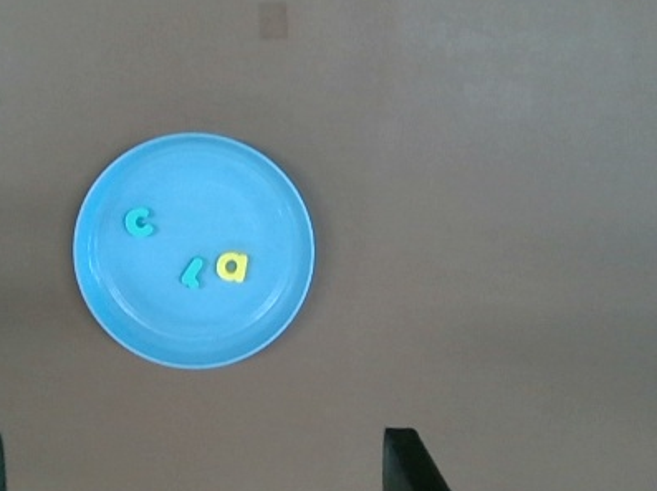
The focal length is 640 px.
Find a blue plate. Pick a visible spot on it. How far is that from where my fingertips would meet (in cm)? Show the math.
Where the fingertips would meet: at (198, 446), depth ≈ 16.4 cm
Blue plate: at (194, 237), depth ≈ 54.7 cm
Ahead = object depth − fingertip depth = 54.7 − 16.4 = 38.3 cm
Right of the fingertips ≈ -2.7 cm
Down from the fingertips ≈ -3.4 cm
Straight-line distance = √(ahead² + right² + down²) = √(38.3² + (-2.7)² + (-3.4)²) = 38.5 cm
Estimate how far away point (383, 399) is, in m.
0.574
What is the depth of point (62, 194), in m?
0.542
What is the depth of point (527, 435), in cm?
58.2
